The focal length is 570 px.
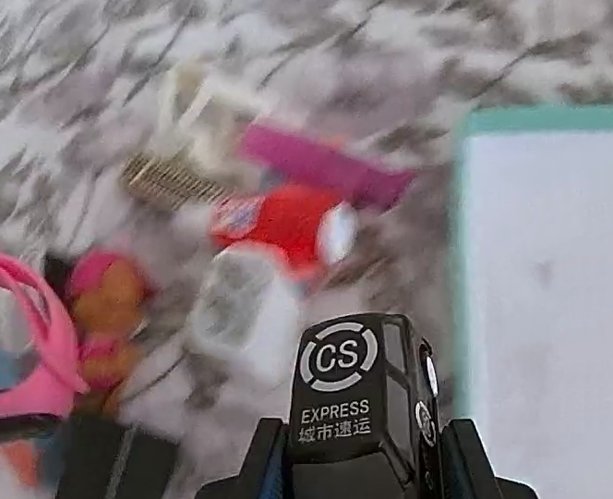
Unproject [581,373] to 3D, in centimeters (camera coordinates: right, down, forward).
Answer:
(10.3, 4.6, 19.2)

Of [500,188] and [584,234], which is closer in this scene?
[584,234]

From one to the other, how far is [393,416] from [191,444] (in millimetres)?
146

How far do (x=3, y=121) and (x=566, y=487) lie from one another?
1.319ft

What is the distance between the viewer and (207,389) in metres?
0.233

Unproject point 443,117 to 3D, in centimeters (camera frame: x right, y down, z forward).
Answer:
(6.7, -6.6, 27.2)

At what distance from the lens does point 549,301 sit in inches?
8.24

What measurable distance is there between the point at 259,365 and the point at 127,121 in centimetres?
20.3

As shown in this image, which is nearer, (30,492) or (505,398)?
(505,398)

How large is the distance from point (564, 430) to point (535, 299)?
54mm

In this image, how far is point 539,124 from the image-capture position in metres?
0.228

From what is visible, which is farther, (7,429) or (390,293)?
(390,293)

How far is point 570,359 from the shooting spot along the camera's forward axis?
19.6 centimetres

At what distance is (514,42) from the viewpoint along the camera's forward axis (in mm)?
288

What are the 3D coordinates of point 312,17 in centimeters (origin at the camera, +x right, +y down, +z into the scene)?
(0.2, -14.7, 33.9)

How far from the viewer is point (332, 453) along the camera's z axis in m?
0.099

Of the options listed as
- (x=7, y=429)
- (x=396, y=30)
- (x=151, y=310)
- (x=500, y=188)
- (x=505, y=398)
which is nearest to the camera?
(x=7, y=429)

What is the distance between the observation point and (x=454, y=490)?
0.093 m

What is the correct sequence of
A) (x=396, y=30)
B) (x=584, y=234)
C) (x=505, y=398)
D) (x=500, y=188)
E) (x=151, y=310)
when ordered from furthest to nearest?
(x=396, y=30)
(x=151, y=310)
(x=500, y=188)
(x=584, y=234)
(x=505, y=398)

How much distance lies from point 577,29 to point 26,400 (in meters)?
0.316

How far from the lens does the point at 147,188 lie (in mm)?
282

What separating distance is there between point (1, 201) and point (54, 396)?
0.892 ft

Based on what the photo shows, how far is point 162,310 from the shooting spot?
0.849ft
